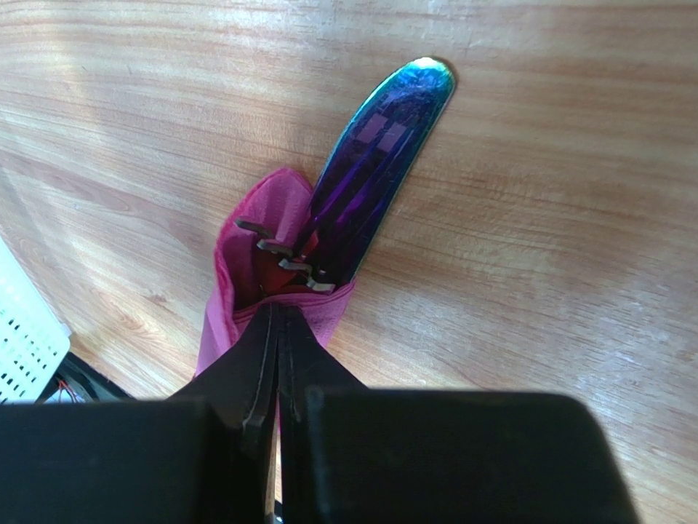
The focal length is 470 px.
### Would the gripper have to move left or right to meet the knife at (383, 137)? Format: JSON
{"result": "right"}

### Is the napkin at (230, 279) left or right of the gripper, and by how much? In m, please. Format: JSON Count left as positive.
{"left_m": 0.014}

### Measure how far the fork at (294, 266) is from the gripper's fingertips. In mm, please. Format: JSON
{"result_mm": 25}

